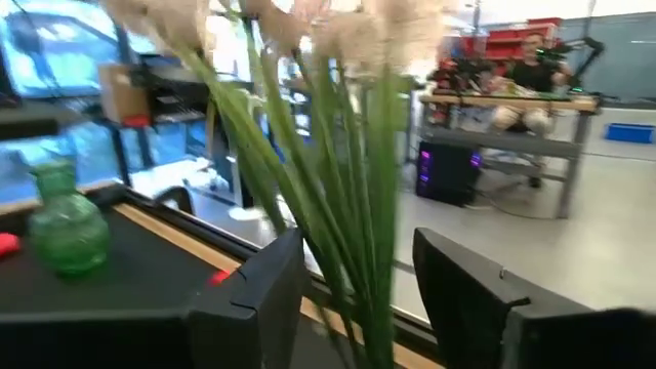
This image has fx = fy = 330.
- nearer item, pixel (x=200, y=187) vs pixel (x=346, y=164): pixel (x=346, y=164)
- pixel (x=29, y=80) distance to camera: 108.2 in
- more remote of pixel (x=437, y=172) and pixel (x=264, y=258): pixel (x=437, y=172)
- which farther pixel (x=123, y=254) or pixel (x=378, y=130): pixel (x=123, y=254)
